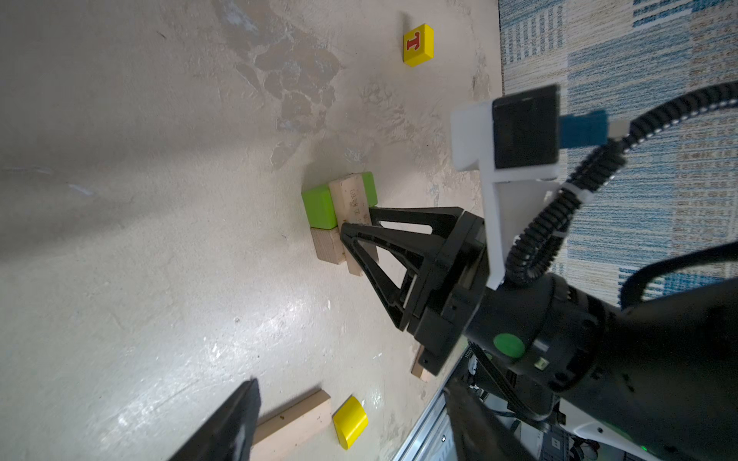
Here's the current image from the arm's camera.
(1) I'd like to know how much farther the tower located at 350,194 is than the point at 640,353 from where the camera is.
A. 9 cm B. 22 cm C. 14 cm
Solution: A
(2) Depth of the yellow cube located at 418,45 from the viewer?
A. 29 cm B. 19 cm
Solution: A
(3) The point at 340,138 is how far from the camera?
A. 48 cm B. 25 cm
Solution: B
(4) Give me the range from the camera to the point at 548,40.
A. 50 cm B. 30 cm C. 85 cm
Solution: A
